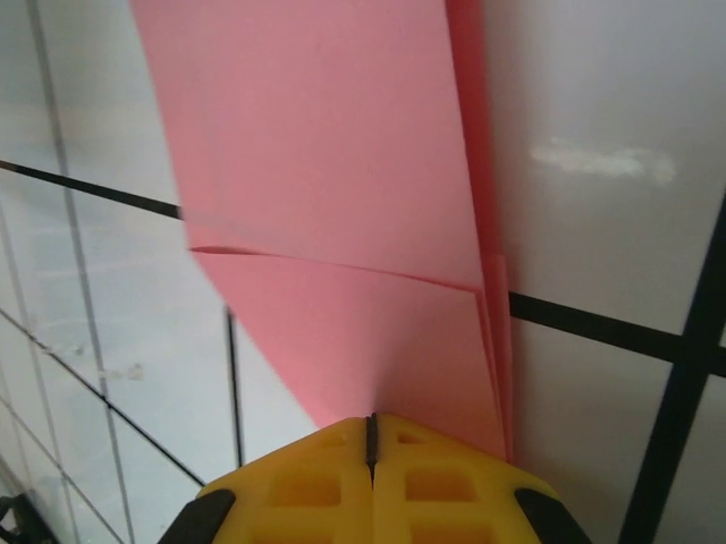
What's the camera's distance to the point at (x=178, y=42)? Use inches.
4.2 inches
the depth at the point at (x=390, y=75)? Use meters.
0.073 meters
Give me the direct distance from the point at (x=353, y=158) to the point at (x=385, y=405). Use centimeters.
4.9 centimeters
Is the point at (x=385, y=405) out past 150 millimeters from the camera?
No
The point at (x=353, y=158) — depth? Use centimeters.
8.1 centimeters
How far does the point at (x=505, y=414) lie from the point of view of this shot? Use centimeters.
7.6 centimeters
